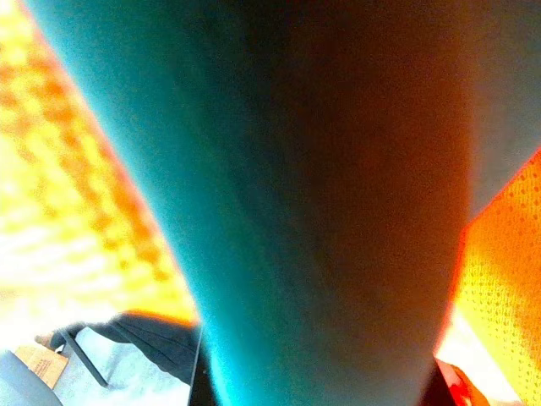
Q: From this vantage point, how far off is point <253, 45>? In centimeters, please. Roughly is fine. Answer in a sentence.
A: Point <253, 45> has a depth from the camera of 6 cm.
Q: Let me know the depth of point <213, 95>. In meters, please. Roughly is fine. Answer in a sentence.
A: Point <213, 95> lies at roughly 0.06 m from the camera.
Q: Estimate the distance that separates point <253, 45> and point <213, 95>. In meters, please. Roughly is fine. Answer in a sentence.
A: The estimated distance from point <213, 95> to point <253, 45> is 0.01 m.
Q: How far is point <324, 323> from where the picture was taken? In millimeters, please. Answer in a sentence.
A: The camera sees point <324, 323> at a depth of 71 mm.
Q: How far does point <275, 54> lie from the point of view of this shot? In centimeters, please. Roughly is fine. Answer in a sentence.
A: From the lens, point <275, 54> is about 6 cm away.
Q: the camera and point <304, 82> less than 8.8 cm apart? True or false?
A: true
